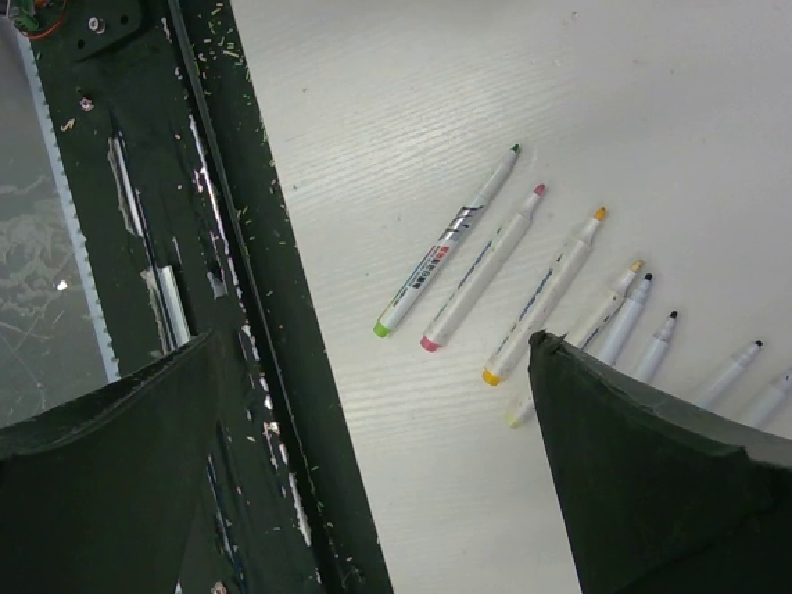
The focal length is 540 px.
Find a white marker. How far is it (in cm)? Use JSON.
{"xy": [415, 285], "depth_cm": 31.0}
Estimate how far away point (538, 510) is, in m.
0.303
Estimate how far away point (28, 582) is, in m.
0.070
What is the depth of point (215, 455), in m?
0.367
